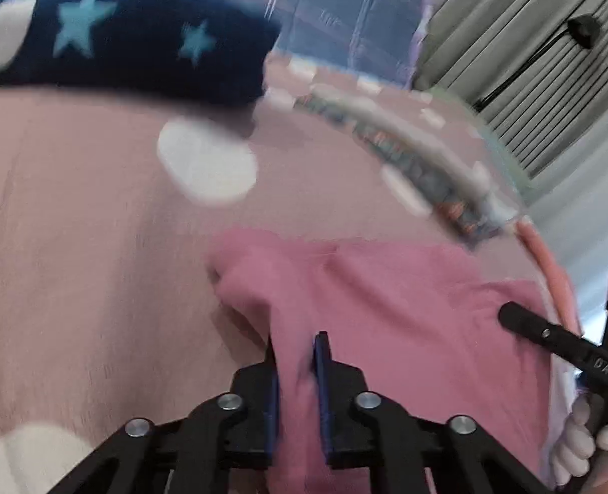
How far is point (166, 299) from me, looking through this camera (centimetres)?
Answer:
Estimated at 10.8 centimetres.
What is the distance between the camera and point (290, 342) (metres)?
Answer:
About 0.102 metres.
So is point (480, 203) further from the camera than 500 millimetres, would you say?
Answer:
No.
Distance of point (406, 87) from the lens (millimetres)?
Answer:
Looks like 1001 millimetres.
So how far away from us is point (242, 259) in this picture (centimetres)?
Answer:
Roughly 12.4 centimetres from the viewpoint.
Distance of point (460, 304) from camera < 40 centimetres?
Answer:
Yes.
